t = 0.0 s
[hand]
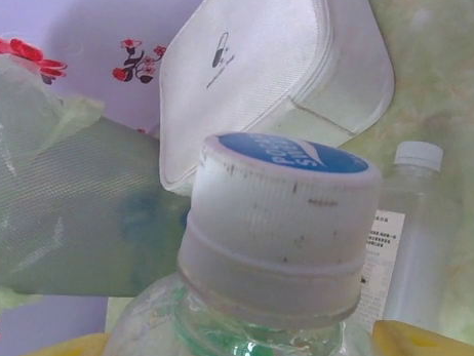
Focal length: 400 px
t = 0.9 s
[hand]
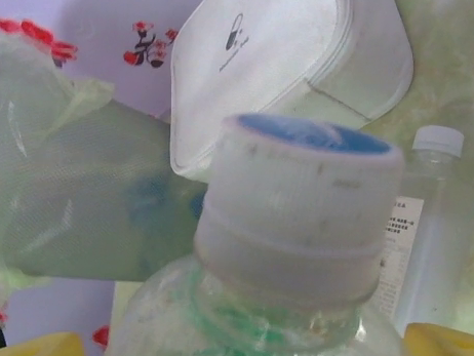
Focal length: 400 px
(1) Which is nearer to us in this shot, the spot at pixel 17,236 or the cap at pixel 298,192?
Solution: cap at pixel 298,192
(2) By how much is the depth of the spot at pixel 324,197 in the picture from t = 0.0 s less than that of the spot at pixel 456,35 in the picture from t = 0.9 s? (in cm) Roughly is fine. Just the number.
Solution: 24
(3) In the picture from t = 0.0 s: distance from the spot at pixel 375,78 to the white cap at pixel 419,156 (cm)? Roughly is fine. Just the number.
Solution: 9
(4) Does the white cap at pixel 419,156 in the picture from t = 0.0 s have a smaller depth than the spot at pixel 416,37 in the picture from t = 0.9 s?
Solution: Yes.
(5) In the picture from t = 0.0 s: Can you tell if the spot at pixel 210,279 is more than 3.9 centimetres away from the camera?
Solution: Yes.
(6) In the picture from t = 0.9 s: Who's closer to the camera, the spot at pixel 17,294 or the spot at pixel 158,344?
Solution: spot at pixel 158,344
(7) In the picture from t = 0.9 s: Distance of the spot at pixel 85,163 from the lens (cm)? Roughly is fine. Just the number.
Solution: 40
